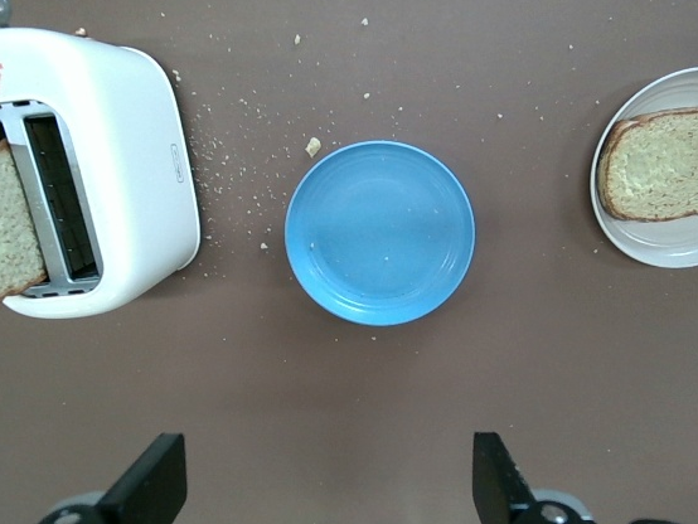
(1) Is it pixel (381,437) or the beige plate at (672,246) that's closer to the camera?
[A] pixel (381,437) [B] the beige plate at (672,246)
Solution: [B] the beige plate at (672,246)
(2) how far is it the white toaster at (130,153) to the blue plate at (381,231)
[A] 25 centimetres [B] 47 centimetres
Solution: [A] 25 centimetres
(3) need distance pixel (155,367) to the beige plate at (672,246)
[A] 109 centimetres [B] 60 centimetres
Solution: [B] 60 centimetres
